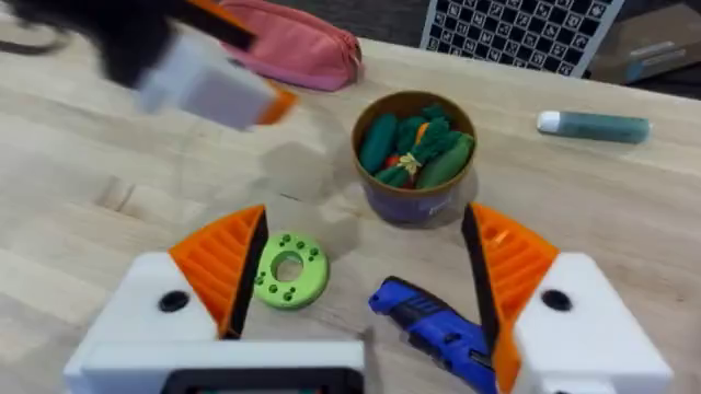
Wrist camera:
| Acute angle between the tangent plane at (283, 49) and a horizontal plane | 58° |
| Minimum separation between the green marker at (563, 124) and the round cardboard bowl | 0.132 meters |
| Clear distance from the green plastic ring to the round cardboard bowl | 0.073 meters |
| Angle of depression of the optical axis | 60° |
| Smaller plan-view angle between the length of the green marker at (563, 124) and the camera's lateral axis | 11° |
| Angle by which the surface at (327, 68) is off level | 76° |
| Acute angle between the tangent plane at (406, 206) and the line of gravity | 5° |
